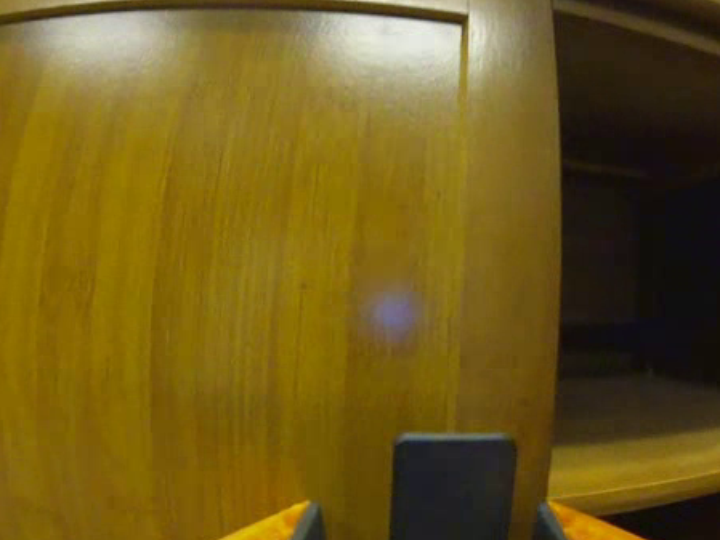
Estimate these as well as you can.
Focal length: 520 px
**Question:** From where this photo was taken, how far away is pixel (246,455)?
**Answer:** About 14.8 centimeters.

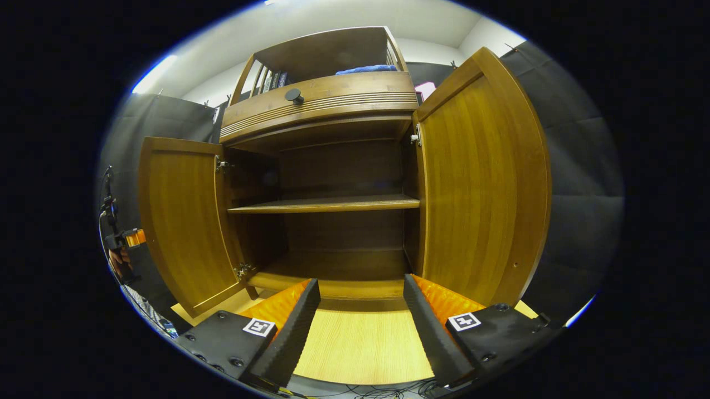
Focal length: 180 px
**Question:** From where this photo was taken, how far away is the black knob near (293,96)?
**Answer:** About 34.1 centimeters.

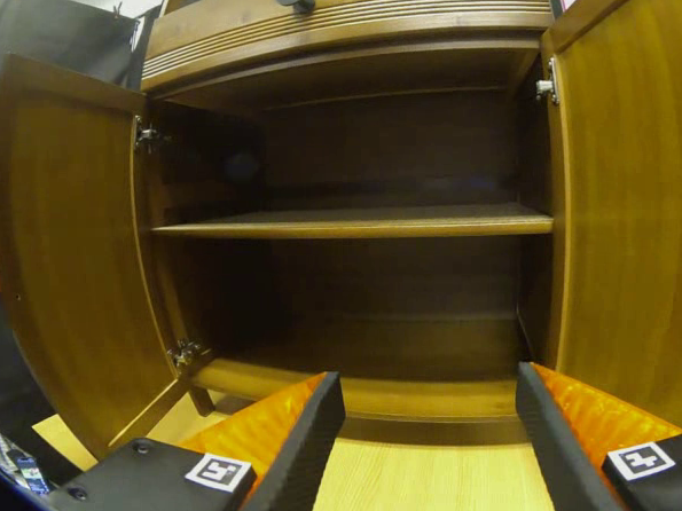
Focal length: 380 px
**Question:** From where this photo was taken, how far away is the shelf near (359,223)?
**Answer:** About 41.4 centimeters.

